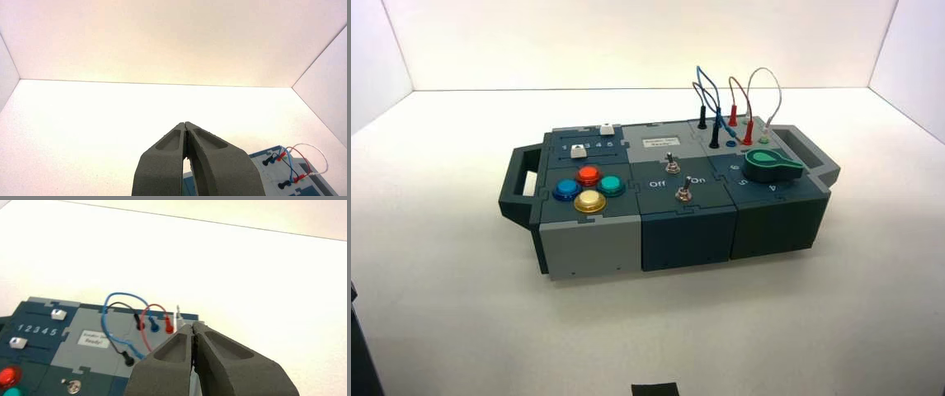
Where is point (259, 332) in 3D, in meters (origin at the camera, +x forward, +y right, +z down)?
(0.441, 0.152, 0.062)

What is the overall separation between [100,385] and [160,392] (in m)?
0.29

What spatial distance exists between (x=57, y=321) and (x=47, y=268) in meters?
0.26

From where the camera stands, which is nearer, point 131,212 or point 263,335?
point 263,335

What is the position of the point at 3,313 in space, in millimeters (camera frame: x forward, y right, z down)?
(529, -361, 33)

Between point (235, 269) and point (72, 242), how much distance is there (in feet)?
1.38

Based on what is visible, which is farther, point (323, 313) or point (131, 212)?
point (131, 212)

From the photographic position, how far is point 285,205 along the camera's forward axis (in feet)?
1.74

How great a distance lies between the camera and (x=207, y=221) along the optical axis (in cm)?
63.9

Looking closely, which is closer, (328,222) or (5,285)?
(328,222)

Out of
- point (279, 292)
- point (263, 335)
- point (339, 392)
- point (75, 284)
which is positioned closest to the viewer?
point (339, 392)

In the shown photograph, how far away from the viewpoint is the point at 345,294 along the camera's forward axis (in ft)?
1.53

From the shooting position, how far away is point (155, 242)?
0.61 meters

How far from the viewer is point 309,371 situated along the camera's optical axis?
39.3 centimetres

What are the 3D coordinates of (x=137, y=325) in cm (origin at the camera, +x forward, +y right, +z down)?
(37.4, -5.3, 4.1)

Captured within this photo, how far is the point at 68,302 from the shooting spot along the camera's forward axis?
420mm

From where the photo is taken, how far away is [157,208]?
0.66 meters

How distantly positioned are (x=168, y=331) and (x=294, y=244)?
38.4cm

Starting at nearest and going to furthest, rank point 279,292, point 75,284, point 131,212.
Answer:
point 279,292 → point 75,284 → point 131,212

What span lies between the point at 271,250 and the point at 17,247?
645mm

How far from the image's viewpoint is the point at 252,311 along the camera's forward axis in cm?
46.8

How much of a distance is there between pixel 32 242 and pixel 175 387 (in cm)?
72.4

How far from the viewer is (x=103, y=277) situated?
1.838ft
